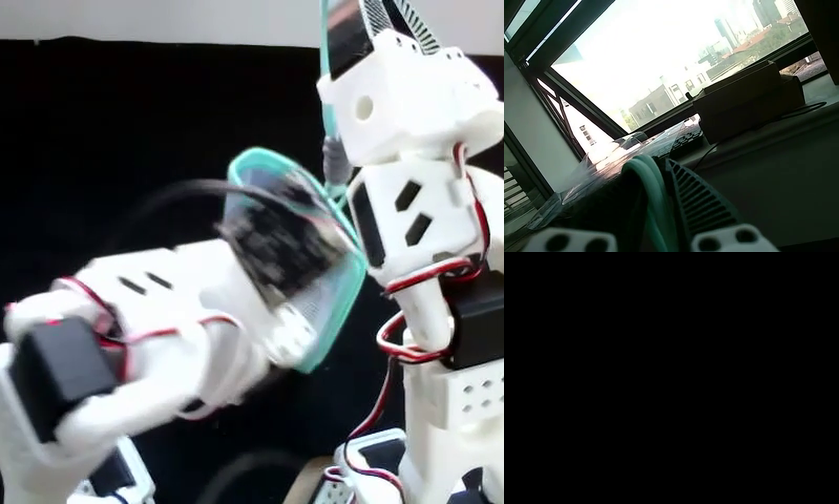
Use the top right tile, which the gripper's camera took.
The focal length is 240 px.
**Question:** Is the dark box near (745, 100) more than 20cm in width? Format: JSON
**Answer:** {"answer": false}

